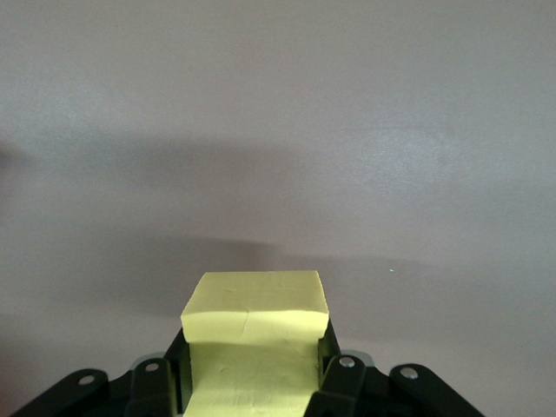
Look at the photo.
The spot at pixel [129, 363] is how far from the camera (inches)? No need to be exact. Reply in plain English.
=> The z-distance from the camera to the spot at pixel [129, 363] is 11 in.
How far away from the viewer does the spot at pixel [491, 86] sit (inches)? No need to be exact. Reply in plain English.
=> The distance between the lens and the spot at pixel [491, 86] is 9 in.
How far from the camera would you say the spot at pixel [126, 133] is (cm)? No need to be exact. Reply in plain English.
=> The distance between the lens and the spot at pixel [126, 133] is 25 cm.
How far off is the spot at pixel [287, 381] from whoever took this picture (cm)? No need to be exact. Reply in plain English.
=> Looking through the camera, the spot at pixel [287, 381] is about 13 cm away.
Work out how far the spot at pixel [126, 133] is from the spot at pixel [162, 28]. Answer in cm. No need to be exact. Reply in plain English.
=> The vector from the spot at pixel [126, 133] to the spot at pixel [162, 28] has a length of 8 cm.
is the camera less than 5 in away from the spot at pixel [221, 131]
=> No
